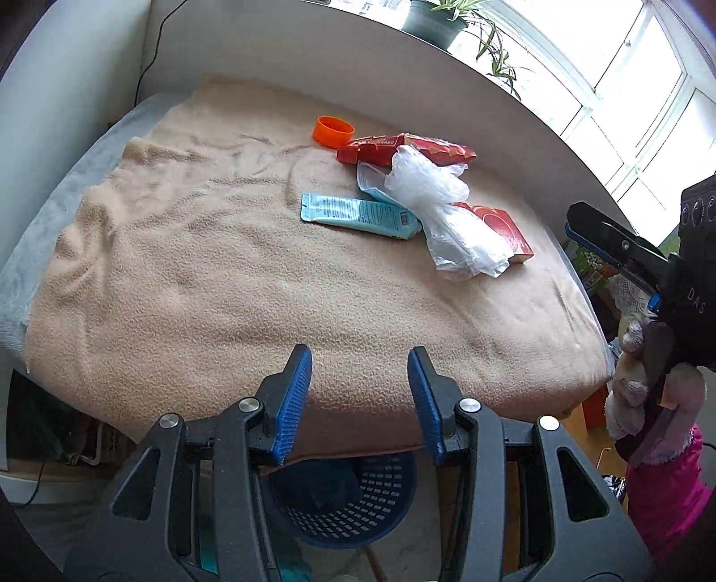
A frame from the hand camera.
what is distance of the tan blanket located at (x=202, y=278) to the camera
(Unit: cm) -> 15.2 cm
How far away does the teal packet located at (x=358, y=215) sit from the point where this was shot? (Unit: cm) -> 22.1 cm
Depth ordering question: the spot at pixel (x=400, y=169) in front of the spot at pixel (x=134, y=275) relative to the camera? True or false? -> False
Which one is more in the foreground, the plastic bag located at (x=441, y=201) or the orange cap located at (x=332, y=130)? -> The plastic bag
